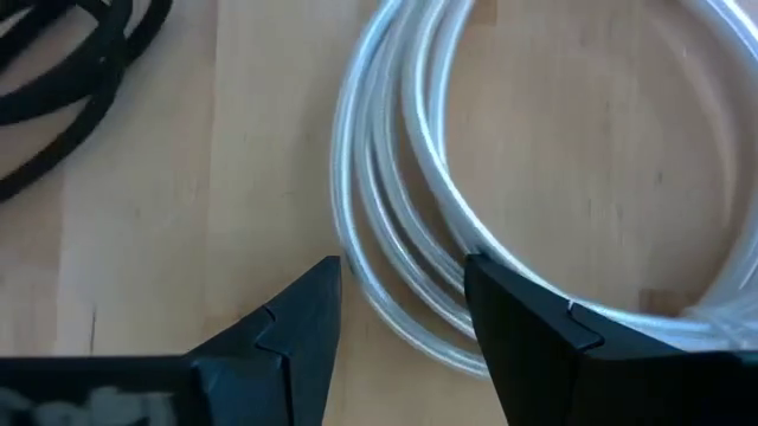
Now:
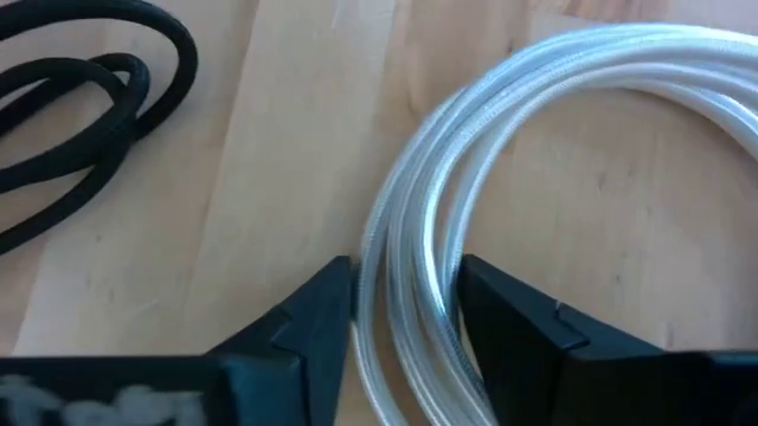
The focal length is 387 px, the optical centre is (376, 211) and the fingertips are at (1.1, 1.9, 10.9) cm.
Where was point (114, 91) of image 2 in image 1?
[96, 11]
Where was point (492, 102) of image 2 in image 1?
out of view
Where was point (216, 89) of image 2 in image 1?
[195, 2]
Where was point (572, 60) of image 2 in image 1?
out of view
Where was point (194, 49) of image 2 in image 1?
out of view
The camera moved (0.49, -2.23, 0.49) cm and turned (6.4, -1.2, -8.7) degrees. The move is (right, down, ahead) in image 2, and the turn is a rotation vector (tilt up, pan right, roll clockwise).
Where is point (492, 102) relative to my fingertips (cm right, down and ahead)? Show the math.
In image 1: out of view, so can't triangulate
Depth ≈ 9.9 cm
Right of the camera = (x − centre x) × depth ÷ focal length = (492 − 376) × 9.9 ÷ 387 = 3.0 cm
Down from the camera = (y − centre y) × depth ÷ focal length = (102 − 211) × 9.9 ÷ 387 = -2.8 cm
Offset = (right, down, depth) − fingertips = (3.0, -2.8, 9.9) − (1.1, 1.9, 10.9) = (1.9, -4.7, -1.0) cm
Would the fingertips close on that exact spot? no
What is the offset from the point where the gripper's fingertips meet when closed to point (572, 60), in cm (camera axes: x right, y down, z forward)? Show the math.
In image 1: out of view, so can't triangulate
Depth ≈ 9.8 cm
Right of the camera = (x − centre x) × depth ÷ focal length = (572 − 376) × 9.8 ÷ 387 = 5.0 cm
Down from the camera = (y − centre y) × depth ÷ focal length = (60 − 211) × 9.8 ÷ 387 = -3.8 cm
Offset = (right, down, depth) − fingertips = (5.0, -3.8, 9.8) − (1.1, 1.9, 10.9) = (3.9, -5.7, -1.1) cm
Would the fingertips close on that exact spot? no
